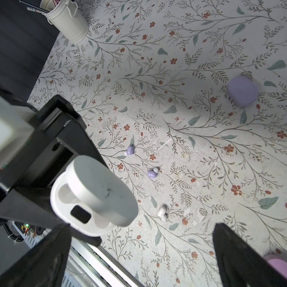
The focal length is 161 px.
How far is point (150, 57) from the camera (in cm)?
44.5
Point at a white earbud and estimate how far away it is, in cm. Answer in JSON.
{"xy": [162, 211], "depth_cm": 33.6}
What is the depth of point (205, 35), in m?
0.40
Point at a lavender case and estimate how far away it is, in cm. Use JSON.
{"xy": [242, 90], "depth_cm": 31.3}
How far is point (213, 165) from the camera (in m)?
0.33
